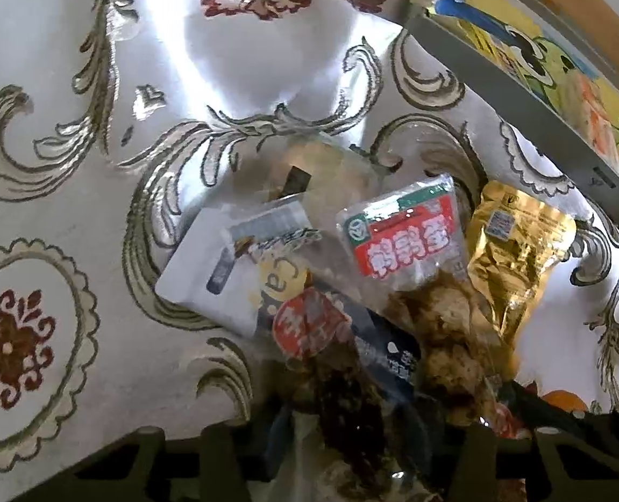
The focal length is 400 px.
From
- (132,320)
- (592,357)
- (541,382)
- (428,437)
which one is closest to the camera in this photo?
(428,437)

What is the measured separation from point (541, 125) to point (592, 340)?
15.7cm

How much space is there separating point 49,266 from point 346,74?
15.4cm

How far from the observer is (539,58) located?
0.319 meters

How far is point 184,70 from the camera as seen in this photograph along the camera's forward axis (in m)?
0.159

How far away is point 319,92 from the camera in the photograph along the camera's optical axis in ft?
0.605

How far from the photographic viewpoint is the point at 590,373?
22.1 centimetres

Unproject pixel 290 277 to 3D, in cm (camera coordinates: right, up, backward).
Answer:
(-0.7, -1.0, -15.3)

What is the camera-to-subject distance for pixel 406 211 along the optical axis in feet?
0.544

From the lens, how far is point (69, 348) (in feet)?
0.369

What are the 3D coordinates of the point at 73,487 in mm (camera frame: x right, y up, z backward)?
(-50, -45, -60)

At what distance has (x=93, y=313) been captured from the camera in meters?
0.125

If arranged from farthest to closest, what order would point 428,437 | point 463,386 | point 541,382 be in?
point 541,382 → point 463,386 → point 428,437

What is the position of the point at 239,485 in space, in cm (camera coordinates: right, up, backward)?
(-1.5, -4.5, -6.7)

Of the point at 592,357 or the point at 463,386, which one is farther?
the point at 592,357

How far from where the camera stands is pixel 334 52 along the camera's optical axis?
177 mm

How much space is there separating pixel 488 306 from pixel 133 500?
6.91 inches

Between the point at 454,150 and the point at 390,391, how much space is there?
0.390 feet

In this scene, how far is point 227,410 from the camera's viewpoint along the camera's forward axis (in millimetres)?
124

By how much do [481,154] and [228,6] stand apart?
0.150 meters

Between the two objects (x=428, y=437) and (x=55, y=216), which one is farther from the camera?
(x=55, y=216)

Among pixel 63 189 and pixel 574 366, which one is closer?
pixel 63 189

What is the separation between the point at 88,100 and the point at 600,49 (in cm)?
54.3
